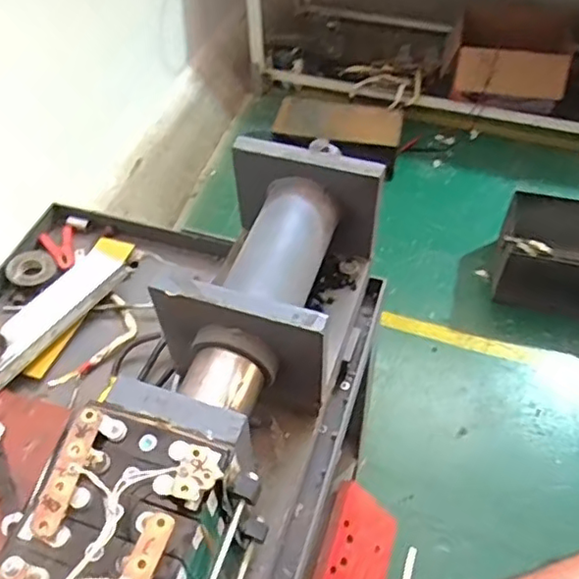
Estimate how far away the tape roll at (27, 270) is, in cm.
100.9
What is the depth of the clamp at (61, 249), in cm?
105.0
